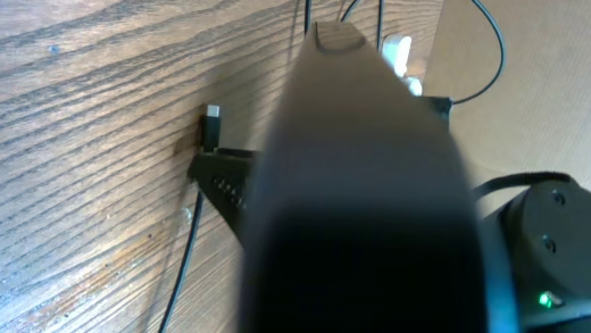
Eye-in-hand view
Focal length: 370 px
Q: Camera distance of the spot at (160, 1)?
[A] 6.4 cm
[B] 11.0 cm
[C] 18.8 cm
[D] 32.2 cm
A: C
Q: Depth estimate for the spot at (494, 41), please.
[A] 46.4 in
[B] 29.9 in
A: B
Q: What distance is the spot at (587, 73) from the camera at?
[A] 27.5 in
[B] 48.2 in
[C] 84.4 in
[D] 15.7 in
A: A
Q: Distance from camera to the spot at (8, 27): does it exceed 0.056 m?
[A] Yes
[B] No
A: A
